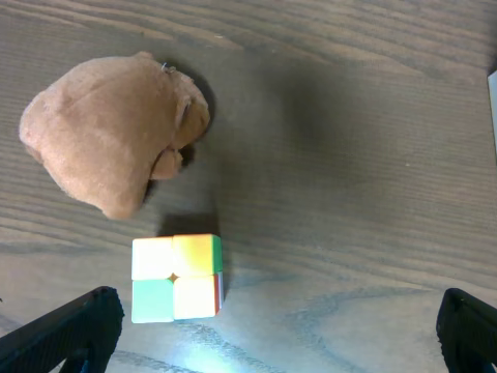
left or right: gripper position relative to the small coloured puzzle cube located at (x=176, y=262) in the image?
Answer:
right
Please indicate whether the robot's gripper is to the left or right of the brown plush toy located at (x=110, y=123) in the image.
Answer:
right
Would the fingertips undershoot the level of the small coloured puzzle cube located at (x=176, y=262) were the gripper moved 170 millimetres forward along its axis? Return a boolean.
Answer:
False
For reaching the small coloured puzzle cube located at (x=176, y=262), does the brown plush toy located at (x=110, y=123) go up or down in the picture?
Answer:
down
